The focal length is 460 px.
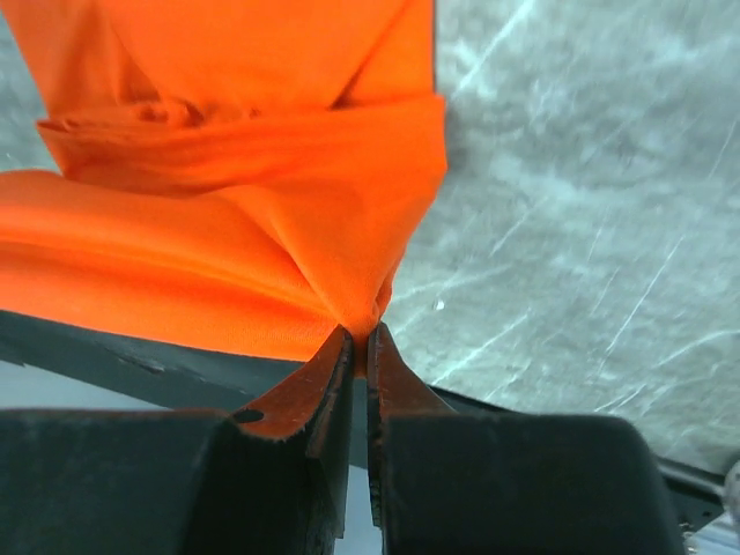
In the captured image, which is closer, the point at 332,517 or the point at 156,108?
the point at 332,517

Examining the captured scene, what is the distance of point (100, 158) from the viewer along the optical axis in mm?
259

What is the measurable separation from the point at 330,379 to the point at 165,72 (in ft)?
0.695

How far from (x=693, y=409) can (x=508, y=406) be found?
126 mm

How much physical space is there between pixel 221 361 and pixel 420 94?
253 millimetres

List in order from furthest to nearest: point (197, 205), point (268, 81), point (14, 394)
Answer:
point (14, 394)
point (268, 81)
point (197, 205)

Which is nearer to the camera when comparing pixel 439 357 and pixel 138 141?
pixel 138 141

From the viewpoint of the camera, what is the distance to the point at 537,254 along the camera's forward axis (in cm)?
26.9

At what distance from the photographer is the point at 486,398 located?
341 millimetres

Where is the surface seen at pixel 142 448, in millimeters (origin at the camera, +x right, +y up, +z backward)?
(-17, -12, -32)

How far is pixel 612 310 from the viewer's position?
281mm

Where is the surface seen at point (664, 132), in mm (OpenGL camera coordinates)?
(140, 70, -221)

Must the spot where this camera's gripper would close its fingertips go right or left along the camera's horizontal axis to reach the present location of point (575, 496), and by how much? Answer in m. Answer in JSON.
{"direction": "right", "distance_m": 0.018}

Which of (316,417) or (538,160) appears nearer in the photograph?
(316,417)

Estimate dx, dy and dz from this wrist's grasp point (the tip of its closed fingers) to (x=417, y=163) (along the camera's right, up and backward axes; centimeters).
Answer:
(2.5, 7.6, -8.4)

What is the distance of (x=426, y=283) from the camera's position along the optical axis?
293 mm

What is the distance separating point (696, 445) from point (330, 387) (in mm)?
360

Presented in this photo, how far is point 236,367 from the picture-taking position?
14.16 inches

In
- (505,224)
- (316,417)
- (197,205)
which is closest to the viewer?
(316,417)

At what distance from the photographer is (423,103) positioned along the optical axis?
8.80 inches

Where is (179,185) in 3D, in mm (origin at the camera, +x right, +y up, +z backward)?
(-111, 50, -250)

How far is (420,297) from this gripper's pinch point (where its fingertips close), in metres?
0.154

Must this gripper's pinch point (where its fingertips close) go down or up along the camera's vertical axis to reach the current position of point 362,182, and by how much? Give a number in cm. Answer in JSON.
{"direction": "up", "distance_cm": 6.5}

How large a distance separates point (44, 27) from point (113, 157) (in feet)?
0.228

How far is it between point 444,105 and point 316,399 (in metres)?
0.183

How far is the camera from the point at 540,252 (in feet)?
0.878

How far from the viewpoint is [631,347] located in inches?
11.59
